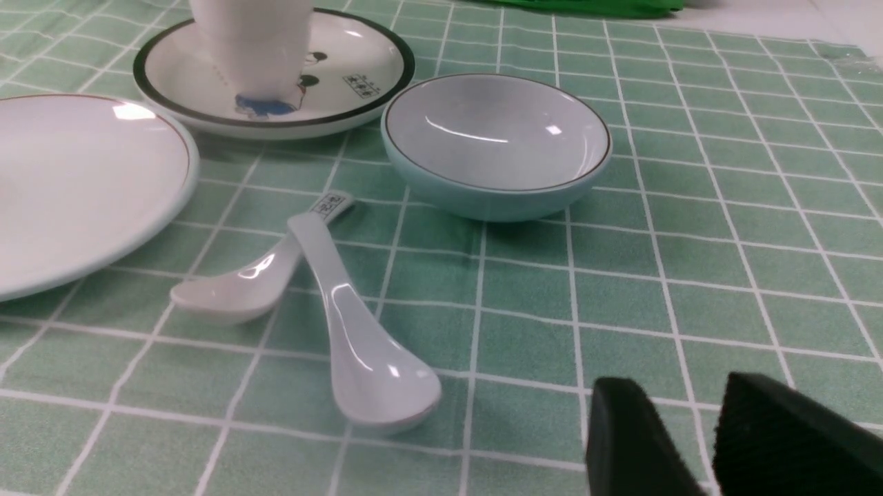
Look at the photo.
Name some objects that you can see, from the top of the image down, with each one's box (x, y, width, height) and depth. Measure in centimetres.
white cup: [190, 0, 123, 101], 39.0 cm
white plate: [133, 8, 282, 132], 47.0 cm
light blue bowl: [381, 74, 231, 148], 41.7 cm
white plate: [0, 94, 199, 207], 34.8 cm
white ceramic spoon: [170, 191, 184, 134], 28.3 cm
white ceramic spoon: [288, 212, 154, 221], 25.2 cm

